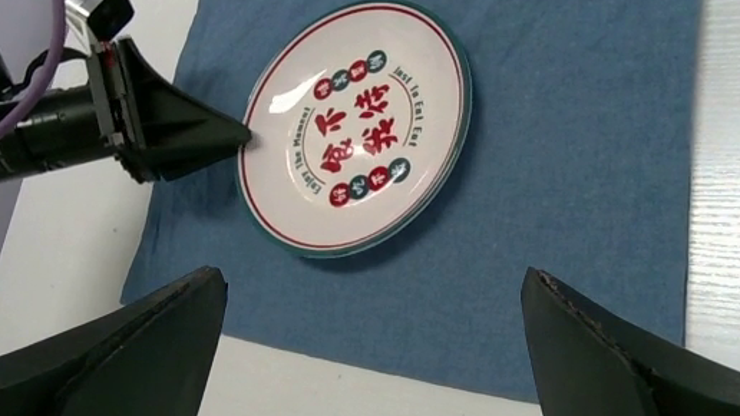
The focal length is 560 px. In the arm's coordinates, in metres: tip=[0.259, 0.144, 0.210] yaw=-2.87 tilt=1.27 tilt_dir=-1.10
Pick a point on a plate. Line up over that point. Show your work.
Plate: pixel (359, 109)
Going straight down, the gripper lands at: (579, 347)
Offset right in the image ≈ -0.145 m
Offset up in the image ≈ 0.184 m
Image right, in the arm's axes = (cos(yaw), sin(yaw)) = (cos(-2.87), sin(-2.87)) = (-0.963, -0.268)
Image up, in the arm's axes = (-sin(yaw), cos(yaw)) = (0.268, -0.963)
Move = offset right · image right + offset up · image up = -0.145 · (-0.963, -0.268) + 0.184 · (0.268, -0.963) = (0.189, -0.138) m
Target = tip + move = (0.259, 0.144) + (0.189, -0.138) = (0.448, 0.006) m
Distance to move = √(0.189² + (-0.138)²) = 0.234 m
Lined up before moving (within 0.02 m)? 0.234 ≥ 0.02, so no
